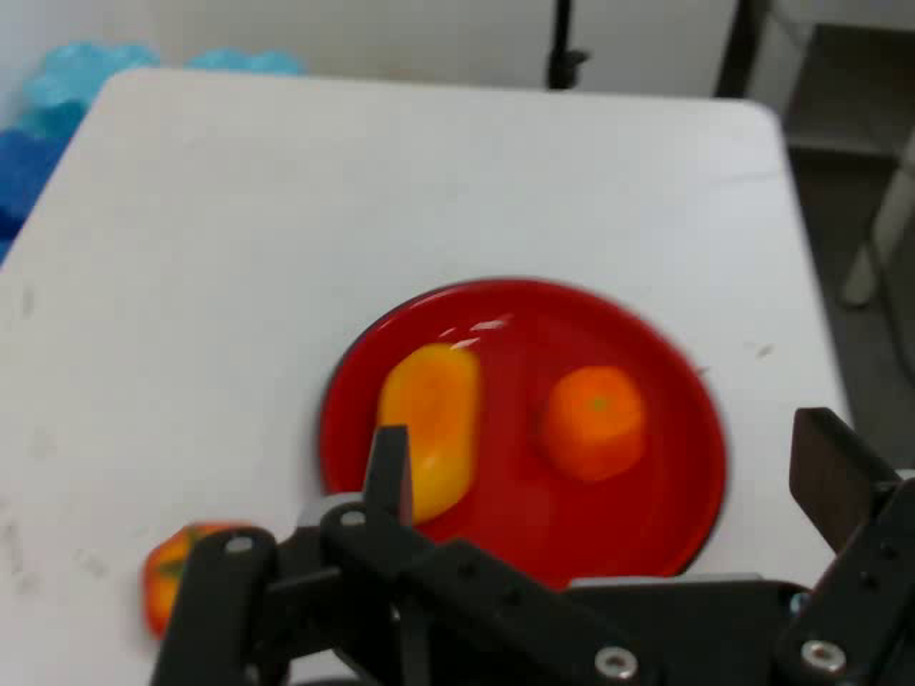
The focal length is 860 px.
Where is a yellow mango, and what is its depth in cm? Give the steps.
Pixel: (431, 430)
Edge pixels: (428, 345), (428, 519)
Span in the image = 519 − 345 = 174 px
True span ≈ 10.9 cm
Distance from the camera = focal length × true span ÷ span in the image = 860 × 10.9 ÷ 174 = 53.9 cm
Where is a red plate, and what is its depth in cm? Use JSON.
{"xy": [672, 500], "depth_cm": 51.8}
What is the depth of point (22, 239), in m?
0.658
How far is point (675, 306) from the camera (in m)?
0.628
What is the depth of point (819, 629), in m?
0.099
